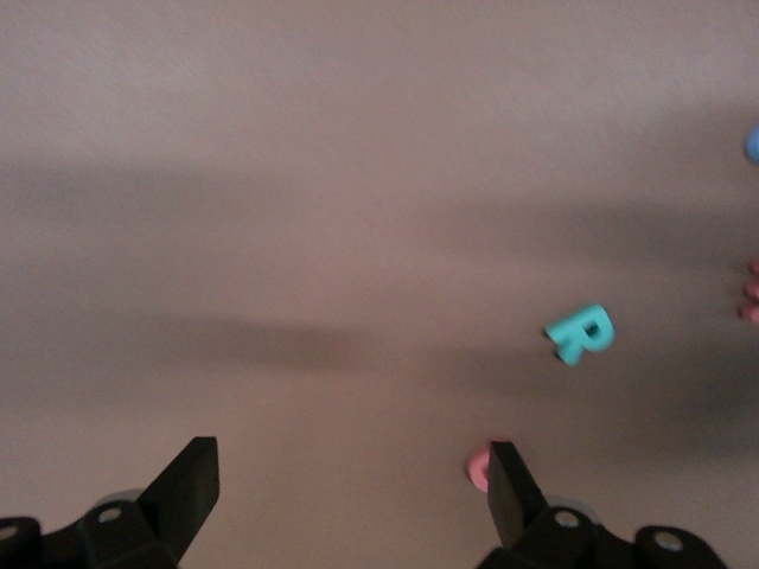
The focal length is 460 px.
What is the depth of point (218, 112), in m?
0.240
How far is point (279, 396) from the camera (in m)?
0.289
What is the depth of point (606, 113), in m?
0.242
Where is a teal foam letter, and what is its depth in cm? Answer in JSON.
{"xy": [586, 328], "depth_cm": 27.7}
